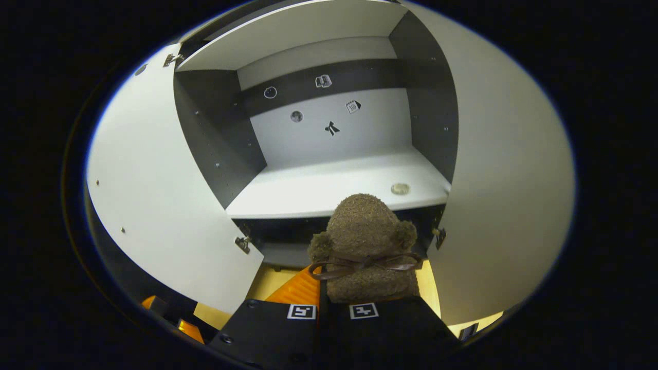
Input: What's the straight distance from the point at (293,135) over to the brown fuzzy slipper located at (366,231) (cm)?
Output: roughly 45.8 cm
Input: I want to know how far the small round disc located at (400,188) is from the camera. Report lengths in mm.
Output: Maybe 284 mm.
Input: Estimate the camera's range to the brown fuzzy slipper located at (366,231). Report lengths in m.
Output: That's 0.133 m.
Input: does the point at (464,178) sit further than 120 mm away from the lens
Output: Yes.
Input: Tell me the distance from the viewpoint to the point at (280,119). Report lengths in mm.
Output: The point at (280,119) sits about 466 mm away.
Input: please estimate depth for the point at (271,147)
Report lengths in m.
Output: Around 0.528 m.
